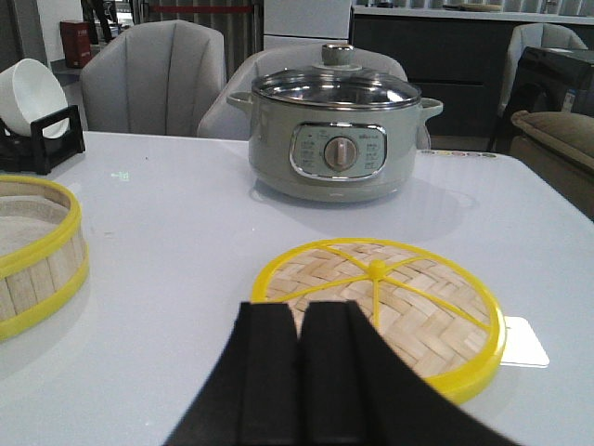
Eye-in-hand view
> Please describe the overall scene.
A white table holds a grey-green electric cooker with a transparent lid, a round woven lid with yellow trim, and a woven basket with a yellow rim at the left edge. Grey upholstered chairs stand behind the table, and a dark gripper extends into view from the bottom of the image.
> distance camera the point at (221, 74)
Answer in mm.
1370 millimetres.
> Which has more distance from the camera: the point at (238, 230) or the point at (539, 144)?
the point at (539, 144)
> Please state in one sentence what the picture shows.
The picture shows a dark gripper over a white table on which there are a woven lid, a woven basket and an electric cooker.
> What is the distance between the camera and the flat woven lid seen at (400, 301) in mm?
The depth is 375 millimetres.
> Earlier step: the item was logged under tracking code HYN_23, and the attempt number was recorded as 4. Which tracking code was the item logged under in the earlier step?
The item was logged under tracking code HYN_23.
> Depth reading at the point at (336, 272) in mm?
I'd say 410 millimetres.
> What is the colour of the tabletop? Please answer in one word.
White
